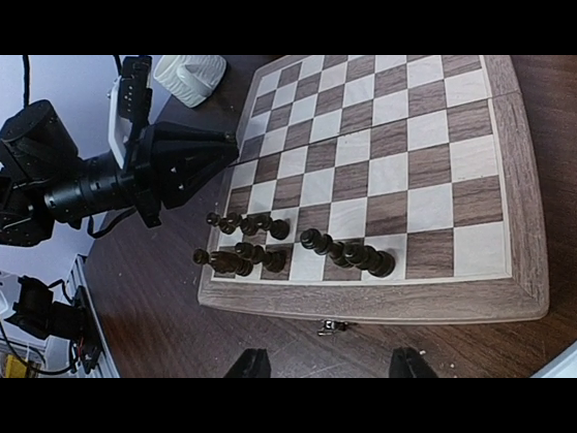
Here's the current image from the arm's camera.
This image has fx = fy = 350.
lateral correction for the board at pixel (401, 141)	right
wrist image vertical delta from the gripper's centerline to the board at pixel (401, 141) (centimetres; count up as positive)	1.3
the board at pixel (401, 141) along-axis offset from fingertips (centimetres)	17.6
